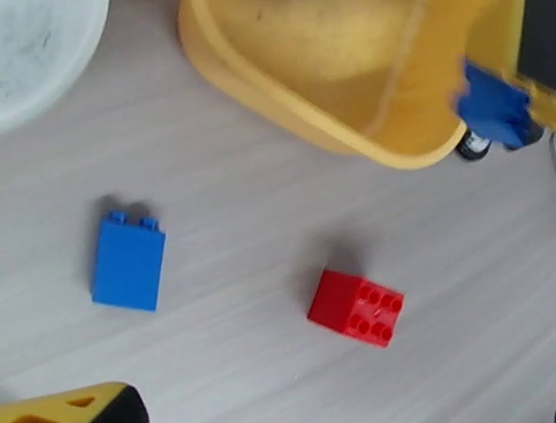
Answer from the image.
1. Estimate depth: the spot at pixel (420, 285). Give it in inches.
12.3 inches
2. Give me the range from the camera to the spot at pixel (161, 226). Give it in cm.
23.4 centimetres
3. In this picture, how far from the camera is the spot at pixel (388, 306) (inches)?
9.7 inches
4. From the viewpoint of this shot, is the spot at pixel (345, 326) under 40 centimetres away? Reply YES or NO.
YES
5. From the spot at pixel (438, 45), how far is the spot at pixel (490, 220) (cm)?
14.6 centimetres
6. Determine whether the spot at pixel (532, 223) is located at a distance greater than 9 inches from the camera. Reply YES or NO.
YES
